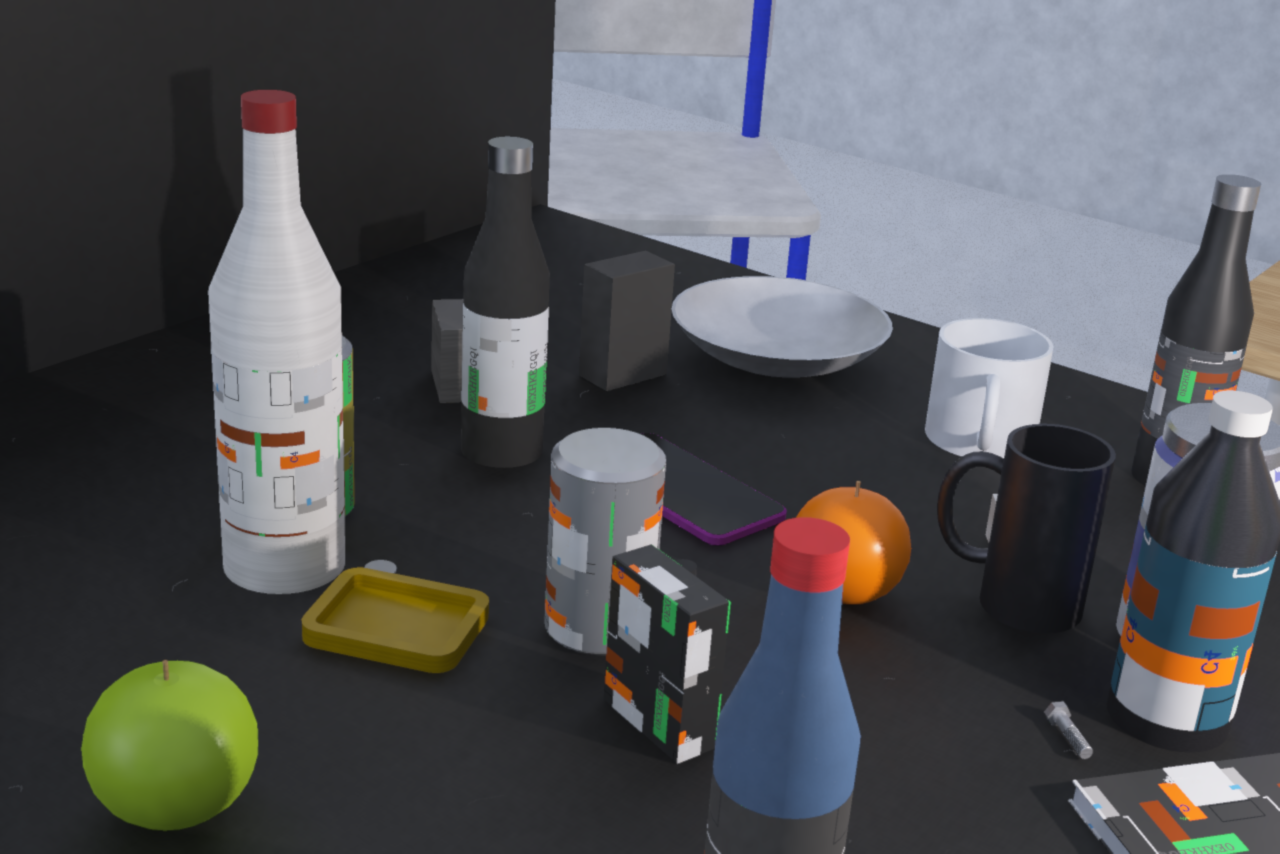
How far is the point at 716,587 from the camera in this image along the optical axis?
1.07m

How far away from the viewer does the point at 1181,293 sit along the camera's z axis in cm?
118.2

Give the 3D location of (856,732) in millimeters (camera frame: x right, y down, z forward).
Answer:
(90, 127, 693)

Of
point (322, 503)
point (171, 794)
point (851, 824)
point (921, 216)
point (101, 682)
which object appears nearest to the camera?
point (171, 794)

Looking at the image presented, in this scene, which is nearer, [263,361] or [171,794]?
[171,794]

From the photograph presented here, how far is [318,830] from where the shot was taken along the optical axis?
83.4cm

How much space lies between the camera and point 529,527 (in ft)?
3.69

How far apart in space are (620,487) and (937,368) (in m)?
0.41

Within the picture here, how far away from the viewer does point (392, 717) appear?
36.33 inches

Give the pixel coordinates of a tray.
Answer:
(396, 619)

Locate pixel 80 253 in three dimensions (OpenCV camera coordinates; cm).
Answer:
(-43.5, -13.5, 130.1)

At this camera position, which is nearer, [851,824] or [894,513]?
[851,824]

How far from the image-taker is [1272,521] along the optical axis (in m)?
0.89

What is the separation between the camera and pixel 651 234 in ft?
7.37

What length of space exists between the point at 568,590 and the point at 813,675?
0.32 metres

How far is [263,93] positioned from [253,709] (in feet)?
1.13

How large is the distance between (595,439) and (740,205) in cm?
136.6

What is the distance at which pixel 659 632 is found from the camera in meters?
0.89
